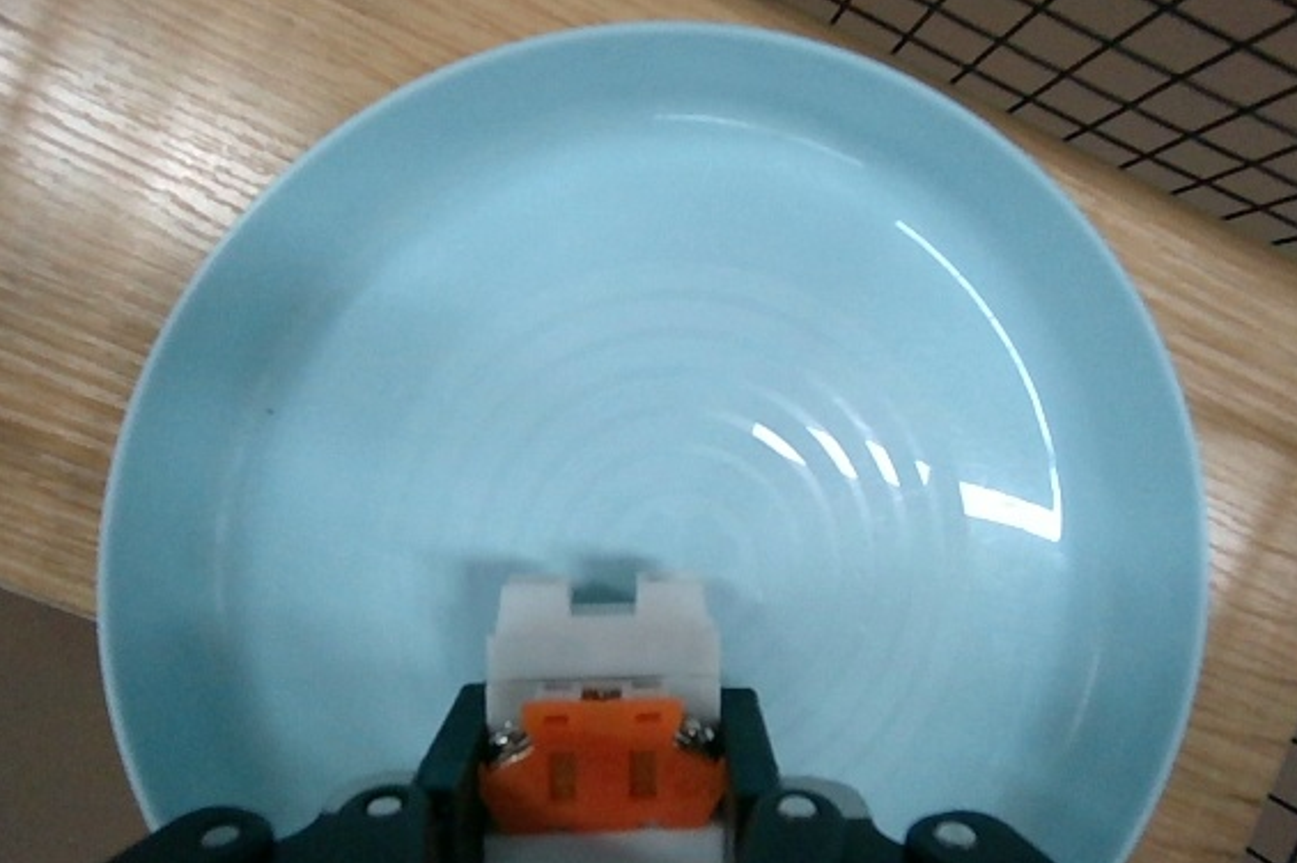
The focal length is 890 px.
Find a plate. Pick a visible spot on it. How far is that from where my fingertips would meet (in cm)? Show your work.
Where the fingertips would meet: pixel (608, 768), depth ≈ 16.4 cm
Plate: pixel (680, 400), depth ≈ 16.1 cm
Forward = object depth - fingertip depth = 16.1 - 16.4 = -0.3 cm
Right of the fingertips ≈ 1.3 cm
Down from the fingertips ≈ -6.8 cm
Total distance = sqrt(forward^2 + right^2 + down^2) = sqrt((-0.3)^2 + 1.3^2 + (-6.8)^2) = 6.9 cm
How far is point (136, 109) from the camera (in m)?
0.152
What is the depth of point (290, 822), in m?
0.151
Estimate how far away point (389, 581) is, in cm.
15.7
